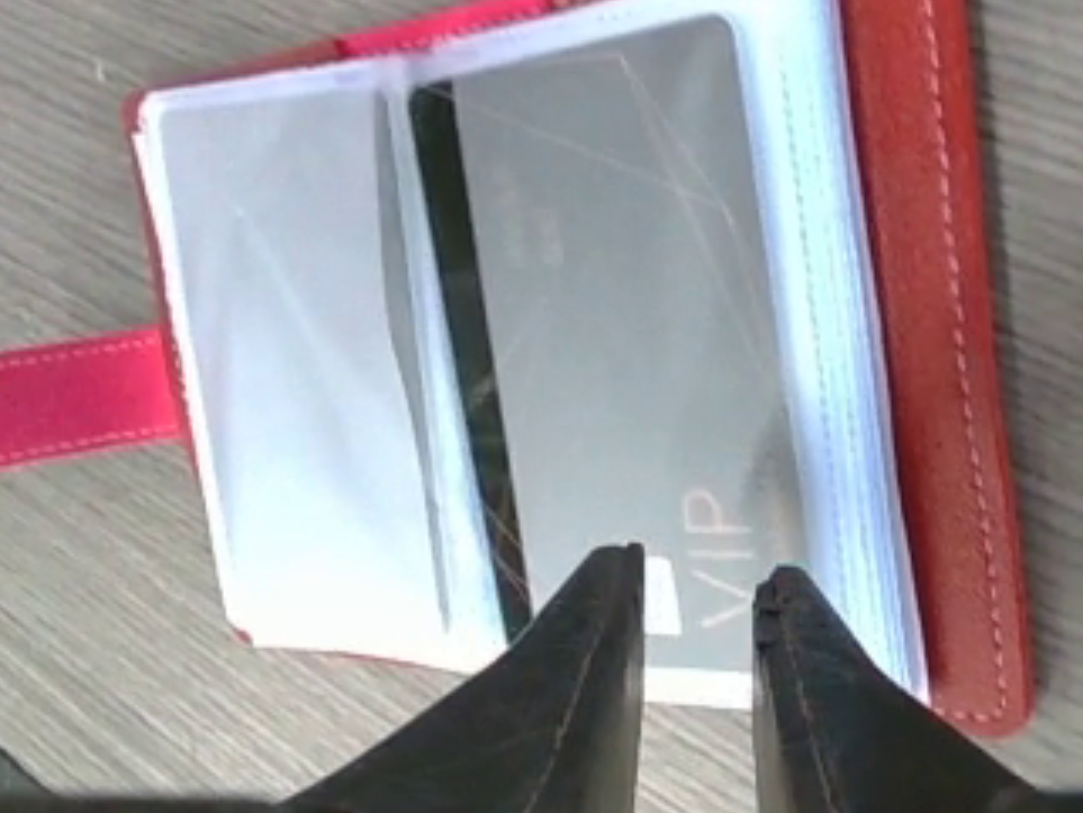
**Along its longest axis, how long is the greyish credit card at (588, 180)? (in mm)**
84 mm.

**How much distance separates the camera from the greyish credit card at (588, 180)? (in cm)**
17.0 cm.

